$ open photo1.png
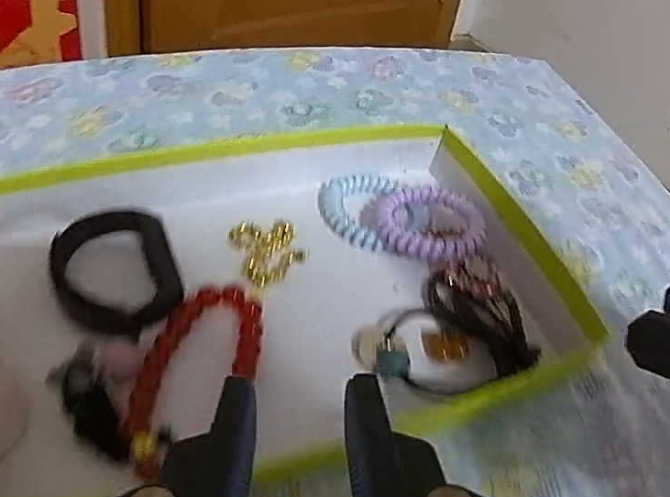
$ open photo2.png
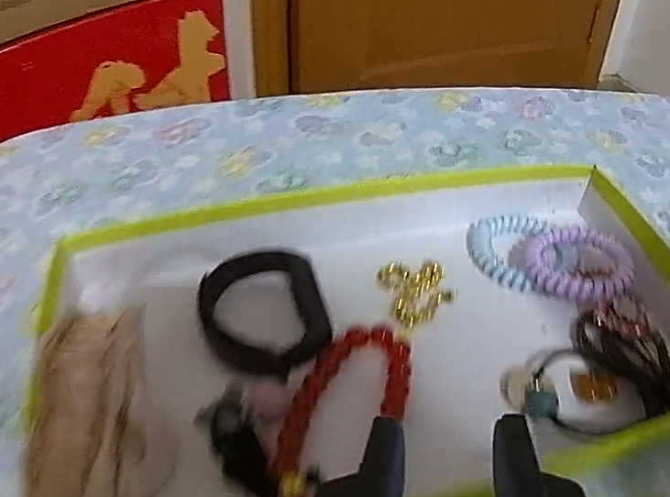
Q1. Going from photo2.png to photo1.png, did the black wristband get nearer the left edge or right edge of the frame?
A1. Left edge.

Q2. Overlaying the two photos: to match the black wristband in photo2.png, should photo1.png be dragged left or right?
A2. Right.

